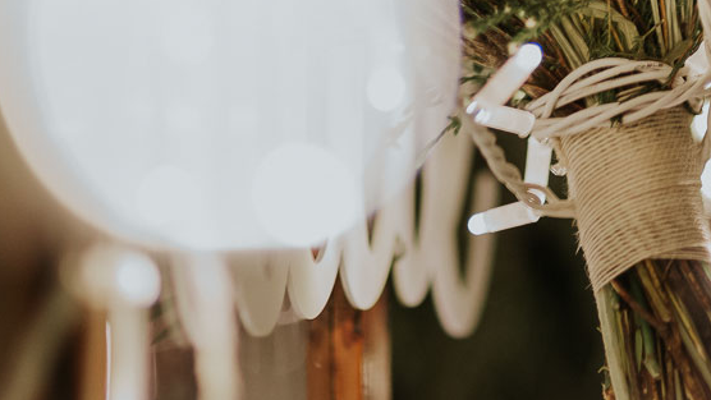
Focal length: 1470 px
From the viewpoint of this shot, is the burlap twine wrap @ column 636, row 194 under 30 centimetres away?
No.
